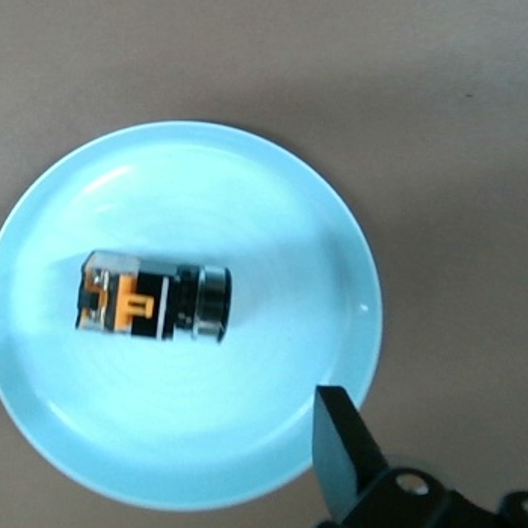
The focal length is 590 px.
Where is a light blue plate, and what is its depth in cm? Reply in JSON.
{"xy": [181, 424], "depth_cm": 28.8}
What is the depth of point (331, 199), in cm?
26.4
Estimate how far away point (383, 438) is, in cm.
29.3
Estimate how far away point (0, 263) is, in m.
0.270
